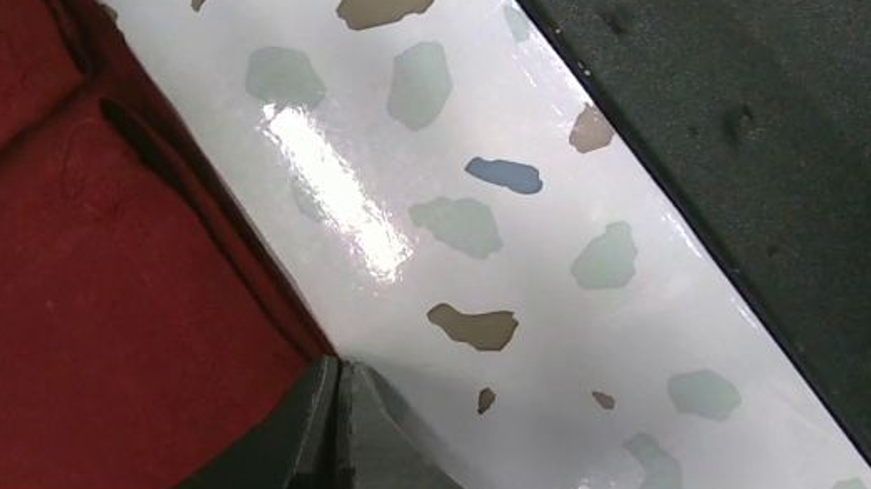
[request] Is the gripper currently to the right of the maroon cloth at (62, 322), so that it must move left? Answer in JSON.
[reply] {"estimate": true}
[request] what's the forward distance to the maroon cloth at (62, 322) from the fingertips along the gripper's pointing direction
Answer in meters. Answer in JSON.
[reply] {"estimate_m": 0.018}
